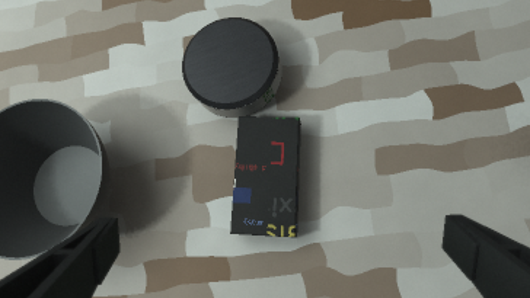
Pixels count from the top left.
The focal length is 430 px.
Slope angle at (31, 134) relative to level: 64 degrees
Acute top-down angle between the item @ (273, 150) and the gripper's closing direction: 86 degrees
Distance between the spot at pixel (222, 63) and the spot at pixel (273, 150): 8.6 centimetres
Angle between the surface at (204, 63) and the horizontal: 0 degrees
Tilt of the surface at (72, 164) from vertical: 90 degrees
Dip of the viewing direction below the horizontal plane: 75 degrees
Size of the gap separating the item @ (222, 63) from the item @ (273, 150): 0.4 centimetres
